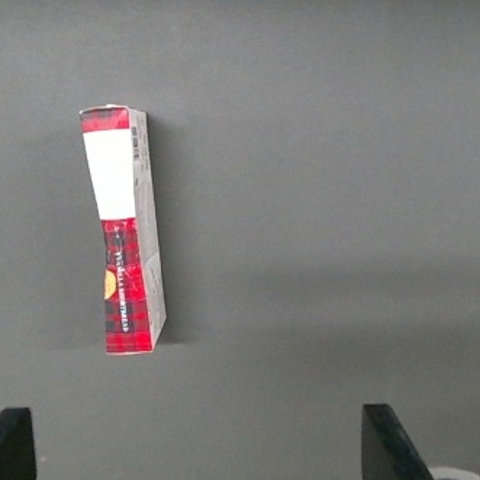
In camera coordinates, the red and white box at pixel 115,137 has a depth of 43cm.
